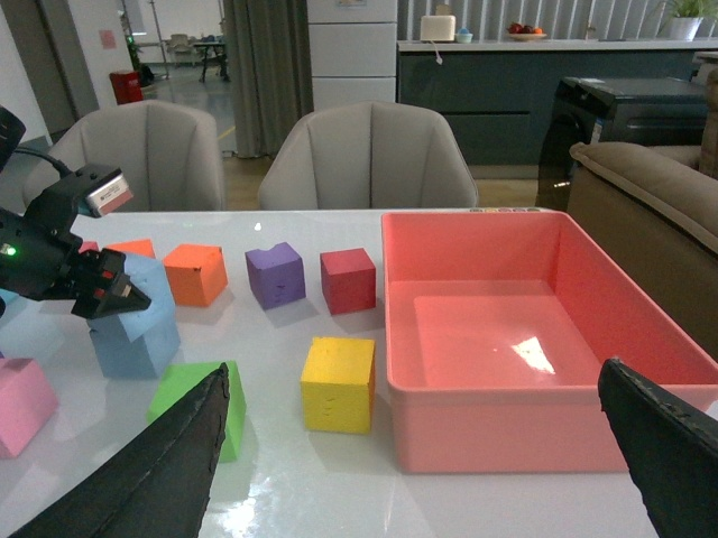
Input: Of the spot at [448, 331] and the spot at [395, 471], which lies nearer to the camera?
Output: The spot at [395, 471]
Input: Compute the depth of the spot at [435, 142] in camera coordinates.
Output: ~101.2cm
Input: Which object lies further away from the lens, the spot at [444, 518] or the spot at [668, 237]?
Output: The spot at [668, 237]
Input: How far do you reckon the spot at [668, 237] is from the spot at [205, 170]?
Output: ~116.6cm
